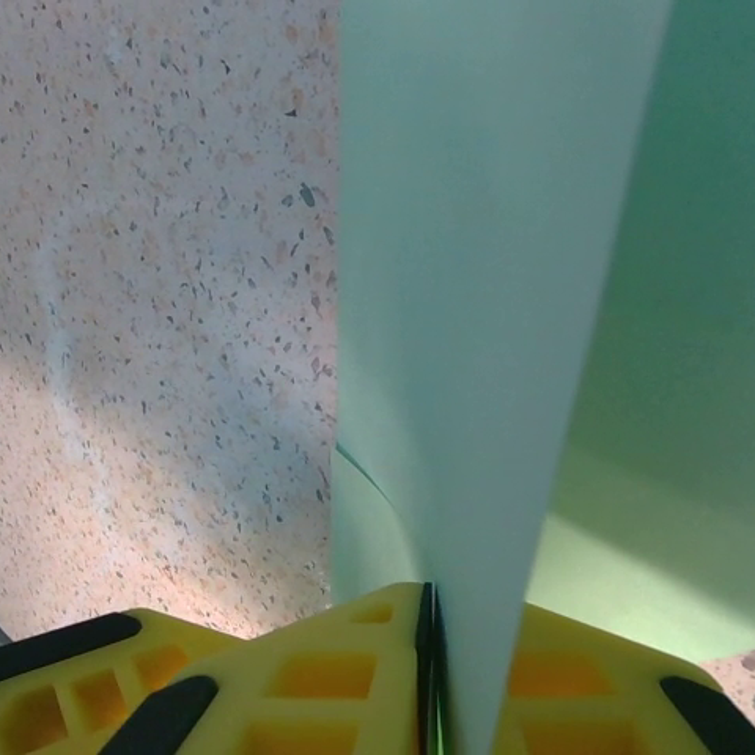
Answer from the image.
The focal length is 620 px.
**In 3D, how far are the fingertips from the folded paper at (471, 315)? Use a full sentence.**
The gap from the gripper tips to the folded paper at (471, 315) is around 47 mm.

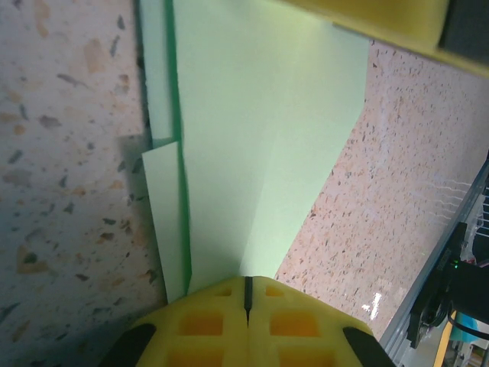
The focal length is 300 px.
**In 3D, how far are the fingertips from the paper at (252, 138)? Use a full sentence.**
The gap from the gripper tips to the paper at (252, 138) is around 48 mm.

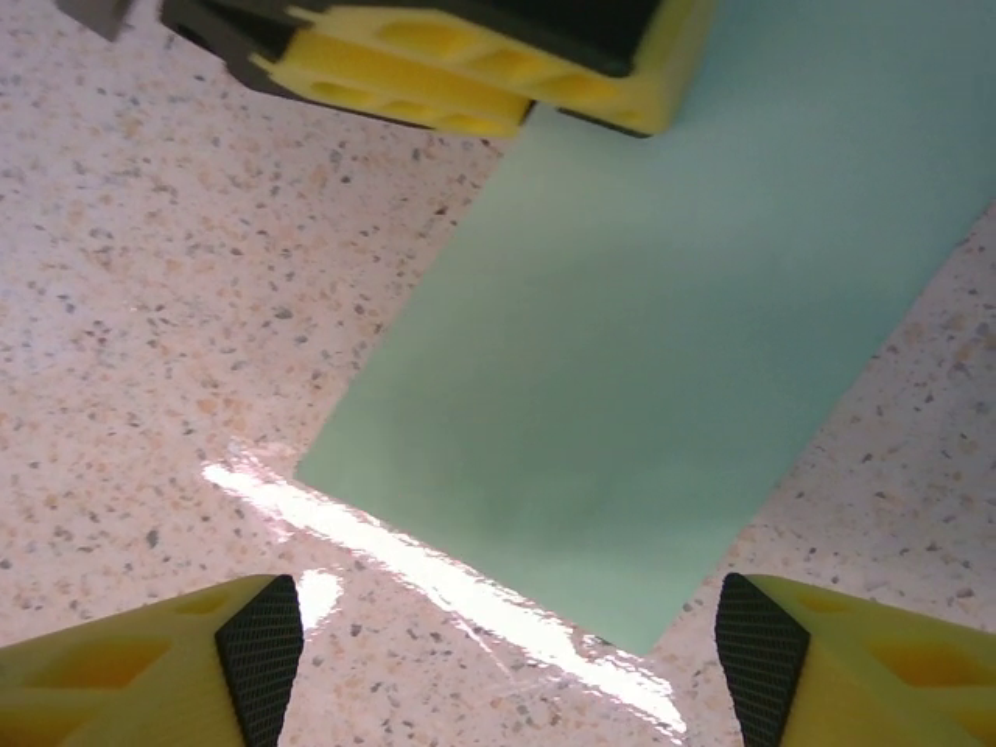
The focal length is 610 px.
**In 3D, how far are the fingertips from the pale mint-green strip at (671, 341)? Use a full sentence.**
The gap from the gripper tips to the pale mint-green strip at (671, 341) is around 78 mm.

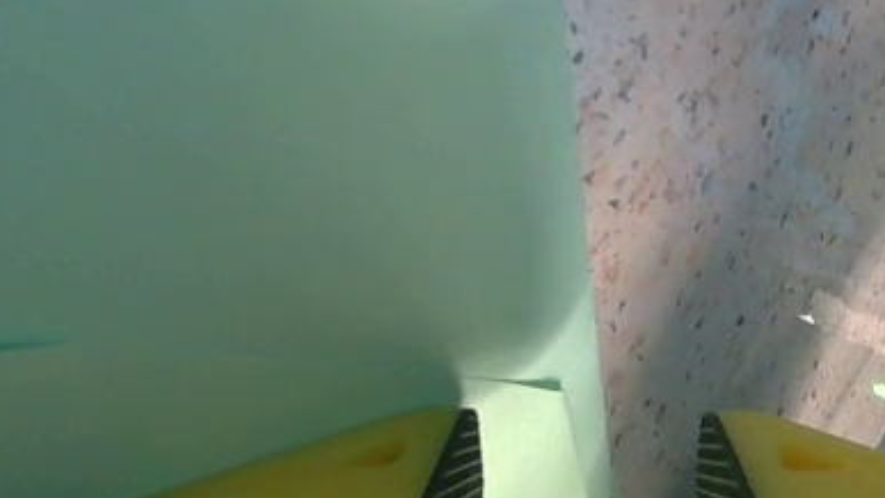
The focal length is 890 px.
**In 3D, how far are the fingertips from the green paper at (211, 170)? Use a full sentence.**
The gap from the gripper tips to the green paper at (211, 170) is around 50 mm.

